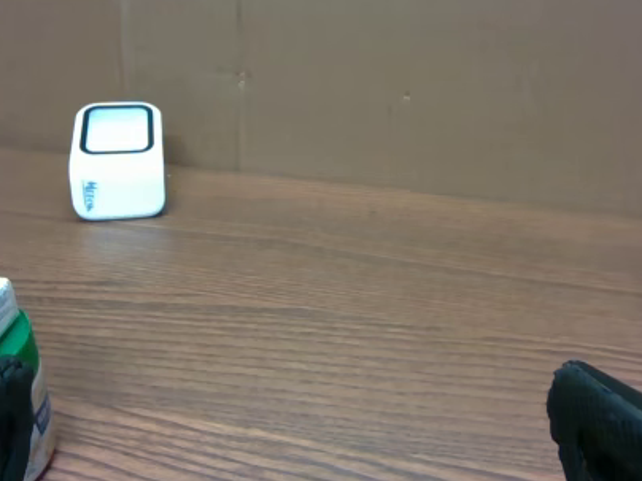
(1) If y coordinates were measured upward from the bottom edge of the photo, which of the green lid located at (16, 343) or the white barcode scanner would have the larger y?
1. the white barcode scanner 2. the green lid
Solution: 1
(2) The white barcode scanner would fall on which page of a book spread, left or right, if the image is printed mirrored?
1. left 2. right
Solution: 2
(3) If the photo were rotated a quarter turn counterclockwise, would the green lid end up nearer the bottom or top?
1. bottom 2. top
Solution: 1
(4) Starting at the middle of the photo, does the path to the green lid head towards or away from the right border?
1. towards 2. away from
Solution: 2
(5) A time-of-flight sensor at the camera times light round trips. Which gives the longer round trip: the white barcode scanner or the green lid?
1. the green lid 2. the white barcode scanner
Solution: 2
